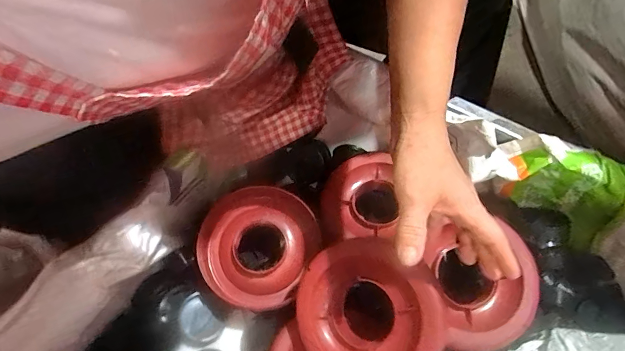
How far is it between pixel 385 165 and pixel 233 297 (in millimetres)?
278

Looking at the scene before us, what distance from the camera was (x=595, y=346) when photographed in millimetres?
421

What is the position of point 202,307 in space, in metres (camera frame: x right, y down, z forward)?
(-0.156, 0.188, 0.524)

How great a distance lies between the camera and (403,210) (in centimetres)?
30.4

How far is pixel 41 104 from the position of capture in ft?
0.721

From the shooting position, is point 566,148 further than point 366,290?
No

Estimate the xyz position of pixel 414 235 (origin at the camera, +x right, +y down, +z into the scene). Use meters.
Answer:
(0.079, 0.047, 0.299)

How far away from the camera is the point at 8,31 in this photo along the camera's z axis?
17.9 centimetres

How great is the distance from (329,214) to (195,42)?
323 mm

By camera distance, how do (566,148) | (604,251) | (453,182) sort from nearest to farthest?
(453,182)
(566,148)
(604,251)

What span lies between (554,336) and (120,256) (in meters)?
0.500

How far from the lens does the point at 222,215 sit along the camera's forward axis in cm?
52.1

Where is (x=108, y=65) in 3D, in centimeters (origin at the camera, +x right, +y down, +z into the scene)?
(-12.8, -6.8, 23.3)

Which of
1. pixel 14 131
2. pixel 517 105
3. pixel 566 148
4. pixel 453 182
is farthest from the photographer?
pixel 517 105

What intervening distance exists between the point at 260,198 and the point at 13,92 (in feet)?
1.175

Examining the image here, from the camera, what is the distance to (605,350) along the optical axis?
1.350 ft

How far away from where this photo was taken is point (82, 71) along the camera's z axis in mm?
224

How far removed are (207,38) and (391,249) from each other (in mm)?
281

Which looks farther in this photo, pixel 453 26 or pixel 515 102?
pixel 515 102

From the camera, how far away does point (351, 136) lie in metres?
0.634

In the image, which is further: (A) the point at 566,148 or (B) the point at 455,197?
(A) the point at 566,148

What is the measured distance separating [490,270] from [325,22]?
33.0 cm

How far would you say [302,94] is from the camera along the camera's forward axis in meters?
0.500
